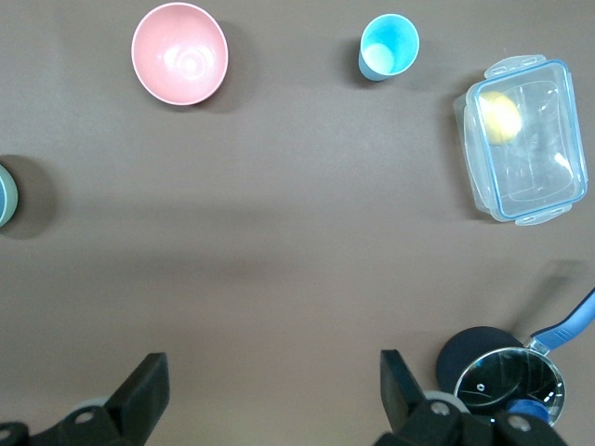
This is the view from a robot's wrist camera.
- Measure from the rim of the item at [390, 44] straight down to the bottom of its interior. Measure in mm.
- 44 millimeters
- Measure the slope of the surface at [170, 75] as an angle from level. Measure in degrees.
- 21°
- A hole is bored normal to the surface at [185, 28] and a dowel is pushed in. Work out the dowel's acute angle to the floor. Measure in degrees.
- 56°
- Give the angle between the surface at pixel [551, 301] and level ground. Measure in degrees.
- 0°
